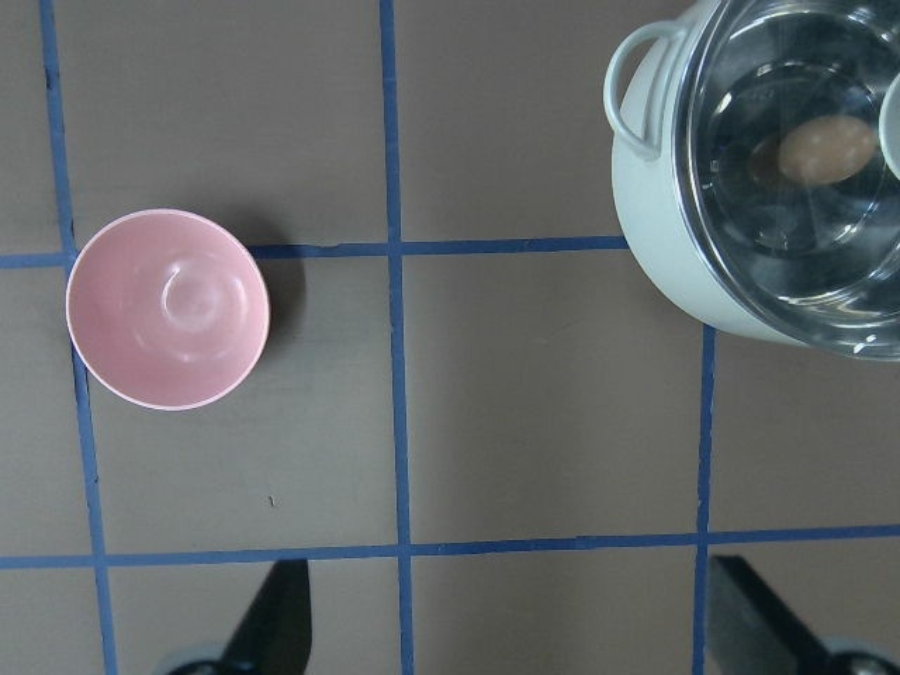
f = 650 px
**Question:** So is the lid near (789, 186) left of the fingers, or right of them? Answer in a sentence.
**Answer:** In this image, the lid near (789, 186) sits on the gripper's right.

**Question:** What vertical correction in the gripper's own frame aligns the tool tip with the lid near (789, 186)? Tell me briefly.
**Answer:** Shift 13.2 centimeters up.

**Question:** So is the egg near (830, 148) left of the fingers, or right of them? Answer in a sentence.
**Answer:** In this image, the egg near (830, 148) sits on the gripper's right.

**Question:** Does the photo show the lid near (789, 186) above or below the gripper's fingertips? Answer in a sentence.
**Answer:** In the photo, the lid near (789, 186) is above the gripper's fingertips.

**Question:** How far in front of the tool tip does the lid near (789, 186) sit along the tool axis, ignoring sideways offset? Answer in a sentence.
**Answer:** The forward distance from the fingertips along the tool axis to the lid near (789, 186) is 30.2 centimeters.

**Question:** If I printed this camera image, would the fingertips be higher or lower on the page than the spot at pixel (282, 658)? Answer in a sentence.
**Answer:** In the camera image, the fingertips appear higher than the spot at pixel (282, 658).

